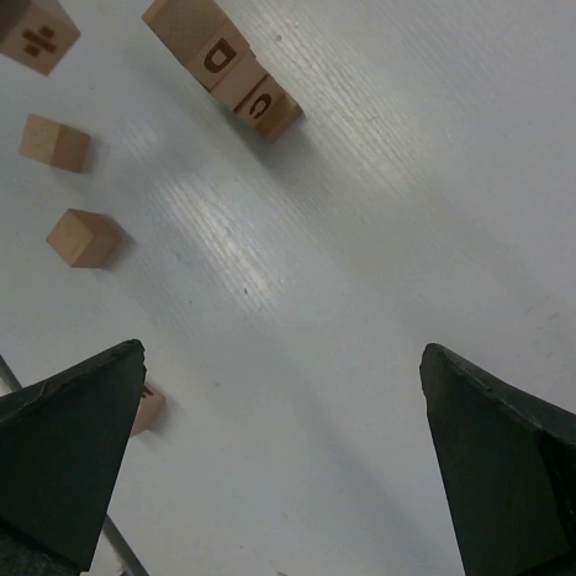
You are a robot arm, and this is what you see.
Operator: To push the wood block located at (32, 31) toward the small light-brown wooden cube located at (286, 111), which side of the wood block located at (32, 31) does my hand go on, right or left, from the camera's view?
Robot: Left.
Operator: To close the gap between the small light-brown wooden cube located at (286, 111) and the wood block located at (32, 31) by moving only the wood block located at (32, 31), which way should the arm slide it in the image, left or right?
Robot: Right.
